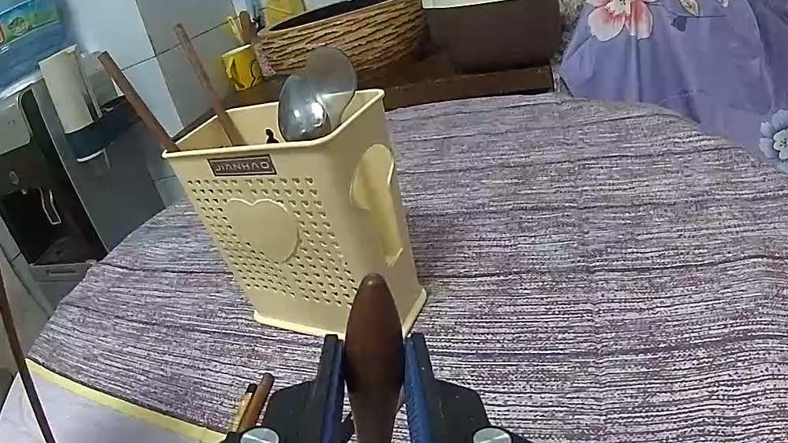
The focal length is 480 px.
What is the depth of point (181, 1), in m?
1.035
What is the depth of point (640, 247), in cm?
32.0
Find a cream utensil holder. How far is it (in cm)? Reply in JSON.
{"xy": [300, 221], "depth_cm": 27.5}
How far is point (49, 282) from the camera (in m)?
1.034
